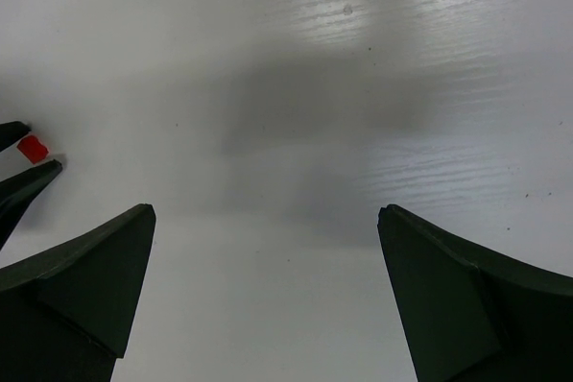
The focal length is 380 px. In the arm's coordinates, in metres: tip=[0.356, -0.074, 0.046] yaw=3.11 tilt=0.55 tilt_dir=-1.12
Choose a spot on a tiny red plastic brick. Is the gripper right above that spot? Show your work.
Tiny red plastic brick: pixel (30, 146)
Going straight down, the gripper lands at: (297, 155)
Offset right in the picture ~ -0.176 m
Offset up in the picture ~ -0.009 m (measured in the arm's xy plane; from this camera angle, the point appears above the landing spot)
Picture right, in the arm's axes = (cos(yaw), sin(yaw)) = (cos(3.11), sin(3.11)) = (-1.000, 0.032)
Picture up, in the arm's axes = (-sin(yaw), cos(yaw)) = (-0.032, -1.000)
Move = offset right * picture right + offset up * picture up = -0.176 * (-1.000, 0.032) + (-0.009) * (-0.032, -1.000) = (0.176, 0.003) m
Target = tip + move = (0.356, -0.074) + (0.176, 0.003) = (0.532, -0.071) m
Distance to move = sqrt(0.176**2 + 0.003**2) = 0.176 m
Lined up (within 0.02 m)? 0.176 >= 0.02, so no
